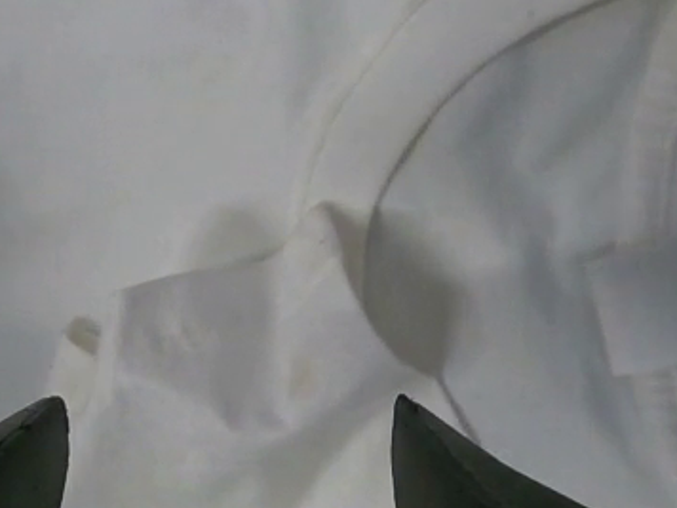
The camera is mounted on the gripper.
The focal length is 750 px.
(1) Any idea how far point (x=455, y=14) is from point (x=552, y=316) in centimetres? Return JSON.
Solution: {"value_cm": 7.9}
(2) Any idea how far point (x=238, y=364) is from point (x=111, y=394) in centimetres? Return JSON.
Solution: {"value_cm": 4.0}
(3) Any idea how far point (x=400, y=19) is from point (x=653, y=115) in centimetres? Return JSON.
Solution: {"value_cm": 6.4}
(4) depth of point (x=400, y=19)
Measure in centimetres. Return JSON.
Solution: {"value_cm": 19.7}
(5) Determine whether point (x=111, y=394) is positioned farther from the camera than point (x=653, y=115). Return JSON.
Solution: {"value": true}
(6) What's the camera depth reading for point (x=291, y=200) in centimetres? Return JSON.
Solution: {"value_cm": 22.0}
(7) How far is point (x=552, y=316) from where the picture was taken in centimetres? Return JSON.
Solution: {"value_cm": 19.9}
